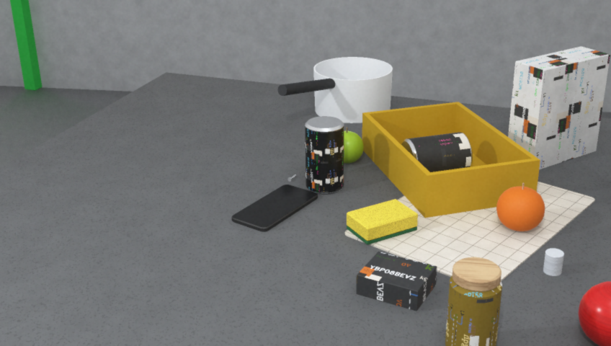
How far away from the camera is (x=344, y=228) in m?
1.26

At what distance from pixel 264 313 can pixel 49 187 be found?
1.853 feet

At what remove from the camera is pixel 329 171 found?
1.35 meters

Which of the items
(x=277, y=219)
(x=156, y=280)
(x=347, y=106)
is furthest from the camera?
(x=347, y=106)

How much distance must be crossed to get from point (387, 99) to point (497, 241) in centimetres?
57.0

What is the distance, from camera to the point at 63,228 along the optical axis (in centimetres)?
127.3

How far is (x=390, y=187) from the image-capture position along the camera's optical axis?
1.40m

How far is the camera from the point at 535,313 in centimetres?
104.0

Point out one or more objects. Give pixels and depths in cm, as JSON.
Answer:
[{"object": "sponge", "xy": [381, 221], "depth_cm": 120.9}, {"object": "phone", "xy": [274, 207], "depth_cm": 130.9}, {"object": "box", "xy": [396, 280], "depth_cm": 105.9}, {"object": "pot", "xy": [347, 92], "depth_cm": 165.3}]

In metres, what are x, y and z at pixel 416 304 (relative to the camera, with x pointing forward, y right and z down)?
(1.045, 0.145, 0.172)

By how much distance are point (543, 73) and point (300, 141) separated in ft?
1.60

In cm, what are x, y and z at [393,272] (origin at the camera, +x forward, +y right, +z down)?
(107.9, 12.0, 13.4)

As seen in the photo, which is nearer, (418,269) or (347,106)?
(418,269)

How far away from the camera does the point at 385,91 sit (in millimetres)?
1686

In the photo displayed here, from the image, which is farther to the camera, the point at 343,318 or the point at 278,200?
the point at 278,200

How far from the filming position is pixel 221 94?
186.1cm

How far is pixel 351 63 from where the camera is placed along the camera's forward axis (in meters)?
1.80

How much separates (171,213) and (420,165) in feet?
1.36
